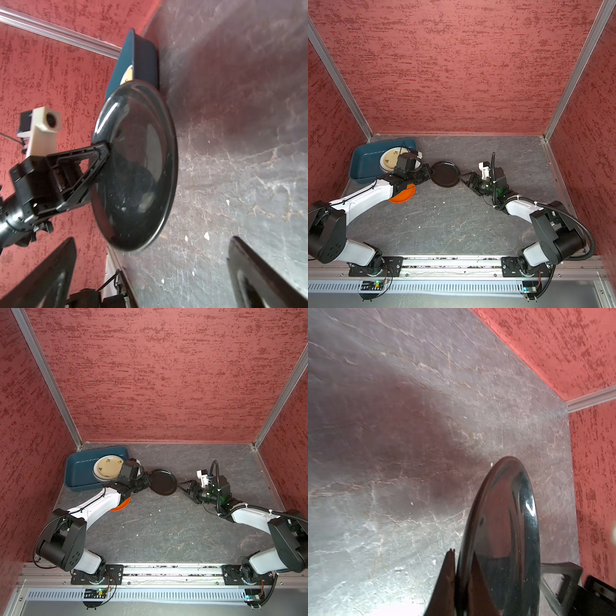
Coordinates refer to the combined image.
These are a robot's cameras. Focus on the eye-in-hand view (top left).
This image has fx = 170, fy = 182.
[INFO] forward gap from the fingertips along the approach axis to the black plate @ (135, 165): 9.2 centimetres.
